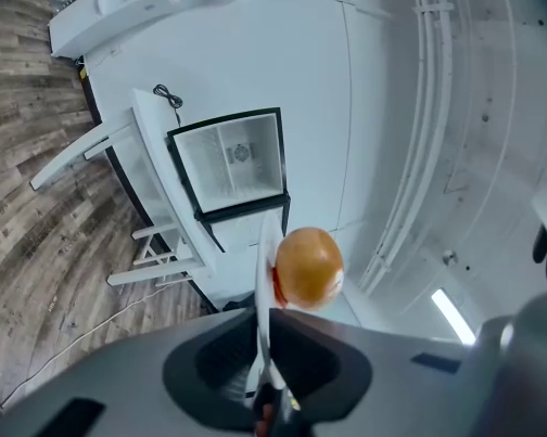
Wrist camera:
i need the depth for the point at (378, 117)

Roughly 4.6ft.

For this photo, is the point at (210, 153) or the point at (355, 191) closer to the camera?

The point at (210, 153).

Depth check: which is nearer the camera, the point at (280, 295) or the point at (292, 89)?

The point at (280, 295).

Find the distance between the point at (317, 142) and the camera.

Roughly 4.7ft.

